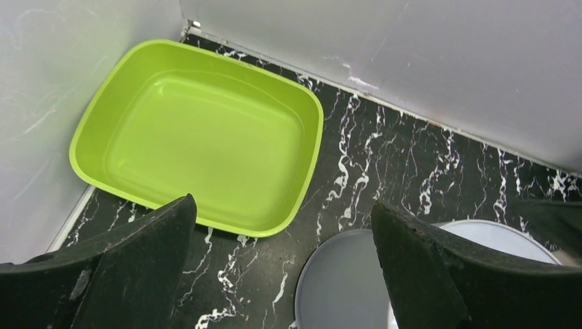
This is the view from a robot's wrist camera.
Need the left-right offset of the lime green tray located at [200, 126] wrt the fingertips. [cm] left 15.8
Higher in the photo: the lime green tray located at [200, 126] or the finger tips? The lime green tray located at [200, 126]
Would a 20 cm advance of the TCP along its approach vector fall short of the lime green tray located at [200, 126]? Yes
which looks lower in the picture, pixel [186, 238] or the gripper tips Pixel [186, 238]
